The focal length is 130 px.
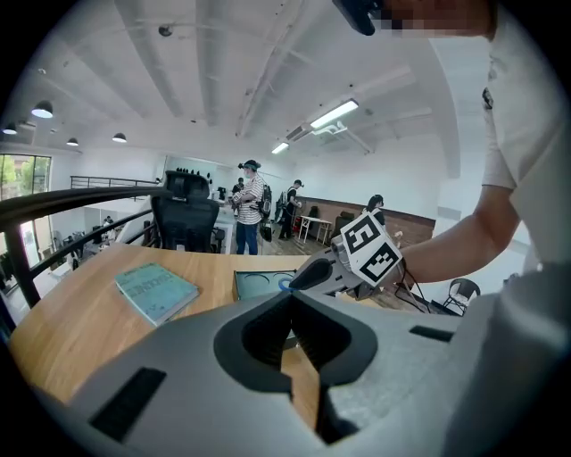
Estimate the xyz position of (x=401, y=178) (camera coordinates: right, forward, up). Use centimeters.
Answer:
(242.5, 227.5, 103.5)

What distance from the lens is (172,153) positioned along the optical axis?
12.861 ft

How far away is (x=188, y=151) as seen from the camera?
13.886 feet

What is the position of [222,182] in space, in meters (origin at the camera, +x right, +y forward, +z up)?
(-3.001, 5.768, 2.057)

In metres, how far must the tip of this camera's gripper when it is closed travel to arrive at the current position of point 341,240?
0.14

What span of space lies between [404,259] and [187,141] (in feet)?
21.61

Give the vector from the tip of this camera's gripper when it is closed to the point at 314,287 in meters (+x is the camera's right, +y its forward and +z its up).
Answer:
(0.037, 0.098, -0.048)

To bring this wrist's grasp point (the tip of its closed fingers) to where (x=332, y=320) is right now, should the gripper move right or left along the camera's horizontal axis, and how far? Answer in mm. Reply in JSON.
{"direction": "right", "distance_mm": 19}

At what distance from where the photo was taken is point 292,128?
3643 millimetres

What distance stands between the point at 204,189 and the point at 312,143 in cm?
429.4

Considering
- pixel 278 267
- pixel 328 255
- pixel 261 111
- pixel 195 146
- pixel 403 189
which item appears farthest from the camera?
pixel 195 146

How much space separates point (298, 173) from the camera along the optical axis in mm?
5655

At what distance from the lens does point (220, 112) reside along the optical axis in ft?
10.73

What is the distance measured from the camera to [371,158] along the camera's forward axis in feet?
9.44

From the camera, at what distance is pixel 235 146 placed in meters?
4.93

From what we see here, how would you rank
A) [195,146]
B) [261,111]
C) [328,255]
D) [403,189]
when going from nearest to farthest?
[328,255], [403,189], [261,111], [195,146]

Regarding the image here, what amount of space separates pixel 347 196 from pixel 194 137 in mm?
6013

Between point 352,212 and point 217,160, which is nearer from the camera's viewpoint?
point 352,212

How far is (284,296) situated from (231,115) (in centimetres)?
527.4

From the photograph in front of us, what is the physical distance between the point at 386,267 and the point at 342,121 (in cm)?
370.6

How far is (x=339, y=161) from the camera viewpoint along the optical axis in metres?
3.78

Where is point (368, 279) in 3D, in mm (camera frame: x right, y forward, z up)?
(116, 167, -76)

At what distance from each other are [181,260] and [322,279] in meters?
0.61

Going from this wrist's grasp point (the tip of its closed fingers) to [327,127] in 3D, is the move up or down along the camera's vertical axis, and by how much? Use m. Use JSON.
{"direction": "up", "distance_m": 2.119}

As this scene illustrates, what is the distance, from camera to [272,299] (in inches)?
3.58

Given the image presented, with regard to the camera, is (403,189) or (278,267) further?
(403,189)
